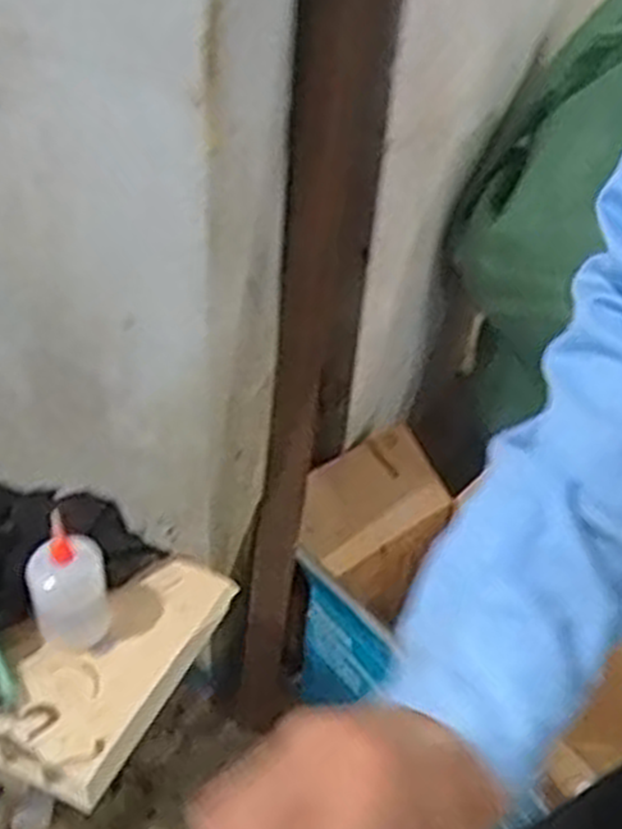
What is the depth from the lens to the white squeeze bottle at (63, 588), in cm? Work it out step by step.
Edges: (55, 509), (77, 651)
Real span across the view ≈ 11.4 cm
Span in the image = √((77 − 55)² + (651 − 509)²) = 144 px
Focal length ≈ 970 px
Depth = focal length × real span ÷ span in the image = 970 × 11.4 ÷ 144 = 76.8 cm
